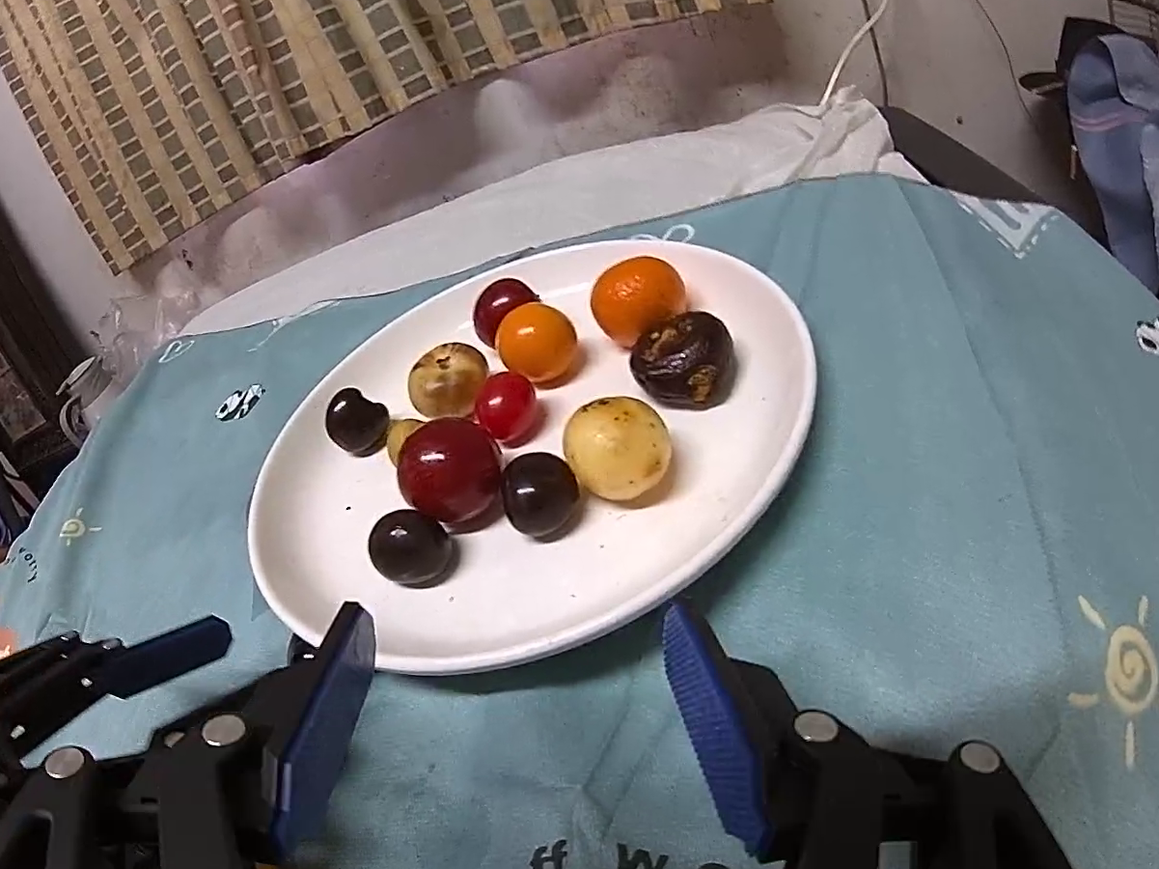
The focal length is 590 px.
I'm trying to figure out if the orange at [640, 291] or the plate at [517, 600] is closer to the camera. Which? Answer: plate
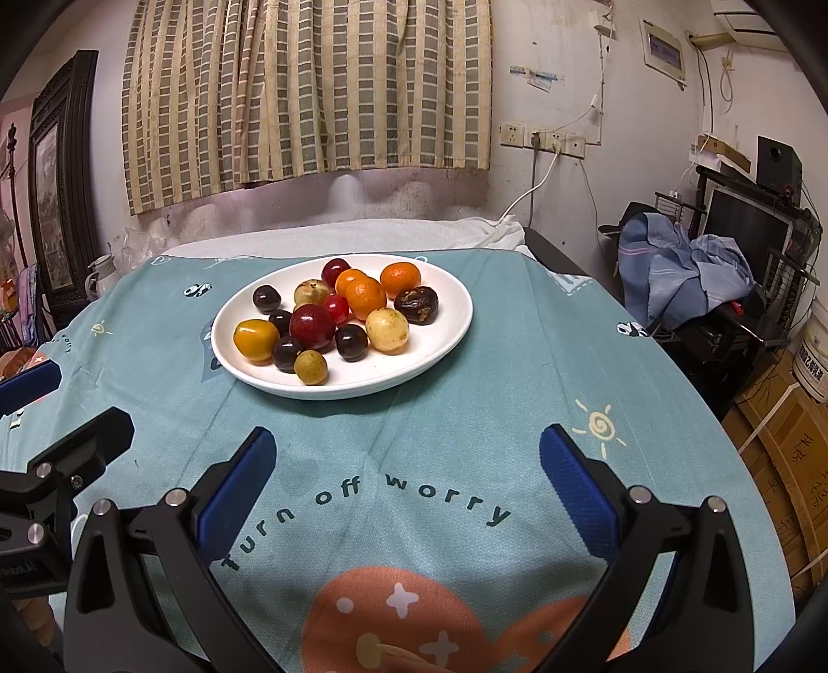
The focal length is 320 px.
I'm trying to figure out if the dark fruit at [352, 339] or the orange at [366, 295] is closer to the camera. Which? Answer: dark fruit
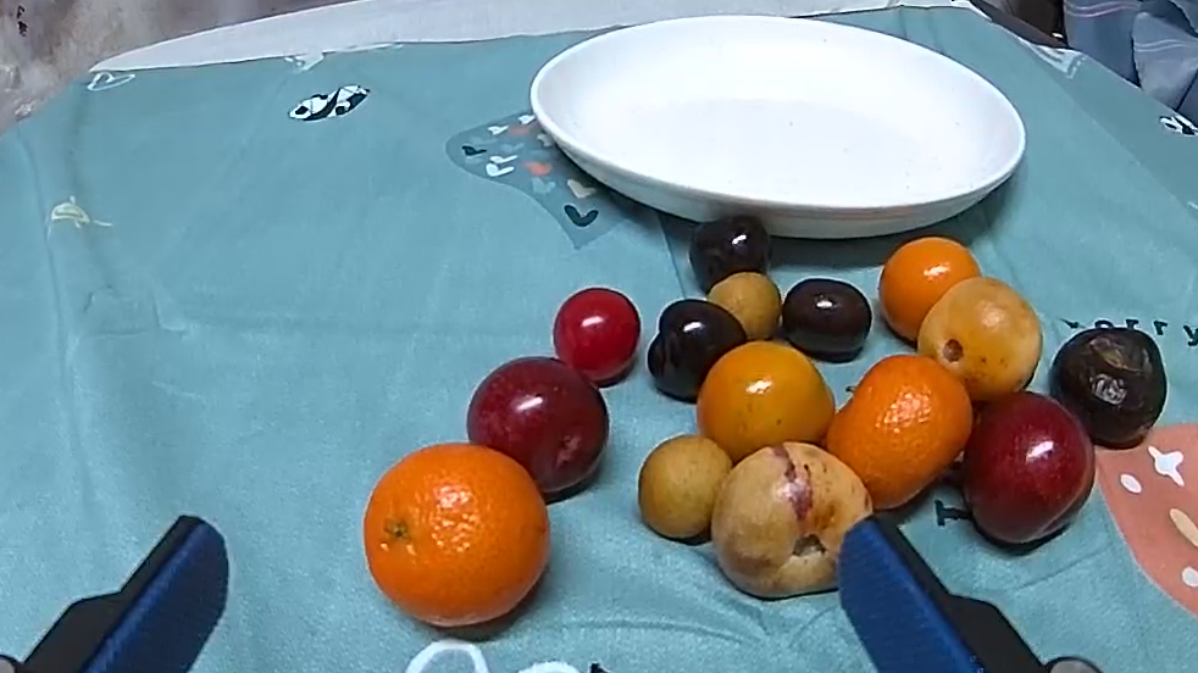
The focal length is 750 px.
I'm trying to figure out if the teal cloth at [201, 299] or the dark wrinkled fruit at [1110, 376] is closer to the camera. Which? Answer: dark wrinkled fruit
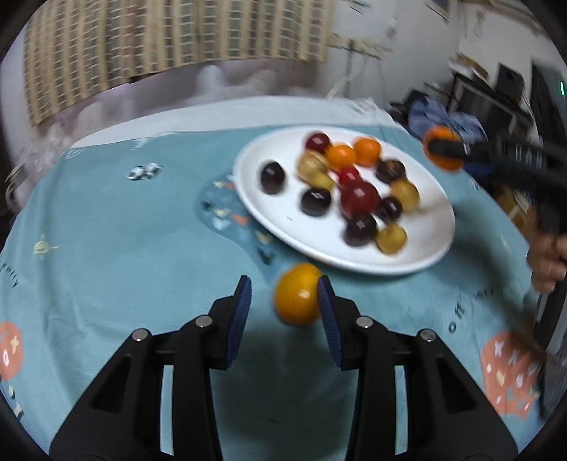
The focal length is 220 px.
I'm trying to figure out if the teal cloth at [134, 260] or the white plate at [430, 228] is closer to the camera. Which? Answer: teal cloth
